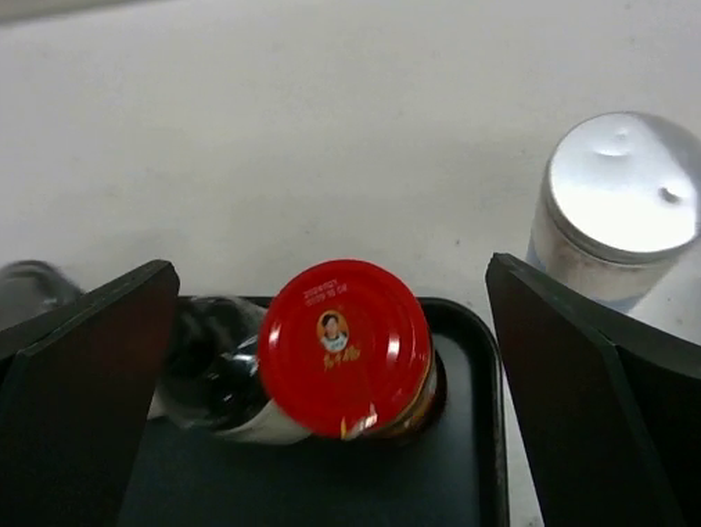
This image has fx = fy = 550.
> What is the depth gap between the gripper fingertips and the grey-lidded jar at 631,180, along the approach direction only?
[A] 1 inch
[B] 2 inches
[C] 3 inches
[B] 2 inches
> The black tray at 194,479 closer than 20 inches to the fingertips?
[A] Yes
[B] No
[A] Yes
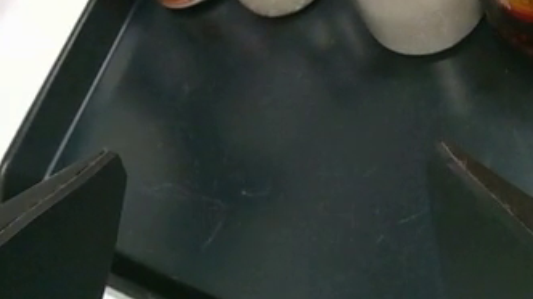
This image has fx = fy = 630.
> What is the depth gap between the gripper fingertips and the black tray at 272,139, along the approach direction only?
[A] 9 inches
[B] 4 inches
[B] 4 inches
